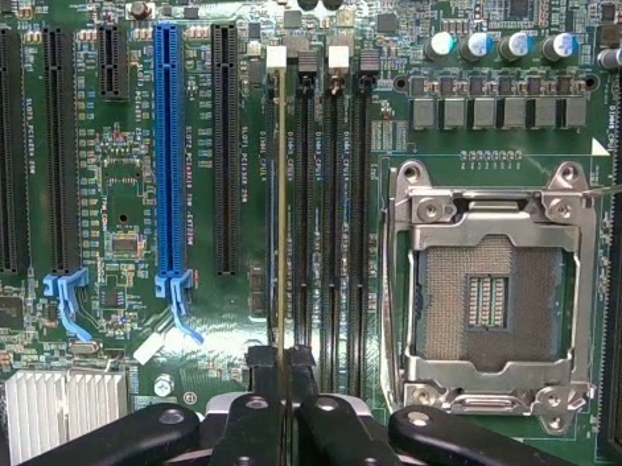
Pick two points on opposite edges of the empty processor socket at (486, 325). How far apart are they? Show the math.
Actual span: about 8.4 cm
Edges: (484, 413), (490, 187)
Span in the image = sqrt((490 - 484)^2 + (413 - 187)^2) = 226 px
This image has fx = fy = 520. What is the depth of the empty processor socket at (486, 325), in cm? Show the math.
Depth = focal length * actual span / span in the image = 520 * 8.4 / 226 = 19.3 cm
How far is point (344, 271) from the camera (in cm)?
19.2
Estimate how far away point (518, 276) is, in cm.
18.7
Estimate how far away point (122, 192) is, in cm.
19.6
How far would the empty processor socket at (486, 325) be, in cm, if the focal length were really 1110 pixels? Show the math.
Depth = focal length * actual span / span in the image = 1110 * 8.4 / 226 = 41.3 cm
